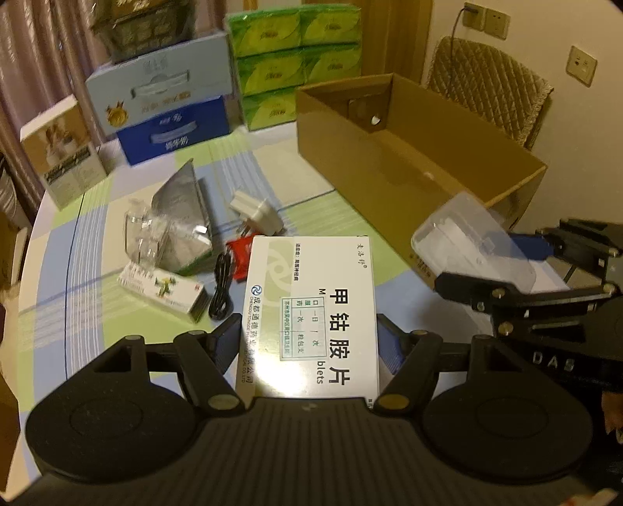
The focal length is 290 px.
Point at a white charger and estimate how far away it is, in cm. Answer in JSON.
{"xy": [259, 212], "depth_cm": 33.7}
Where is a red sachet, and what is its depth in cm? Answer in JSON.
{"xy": [240, 253], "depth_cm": 34.2}
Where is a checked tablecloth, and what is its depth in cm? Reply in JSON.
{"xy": [351, 218], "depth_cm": 40.1}
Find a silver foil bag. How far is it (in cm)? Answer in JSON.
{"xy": [183, 218], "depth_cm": 33.9}
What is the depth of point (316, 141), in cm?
41.9
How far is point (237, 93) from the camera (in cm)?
50.5
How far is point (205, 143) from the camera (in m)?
0.54
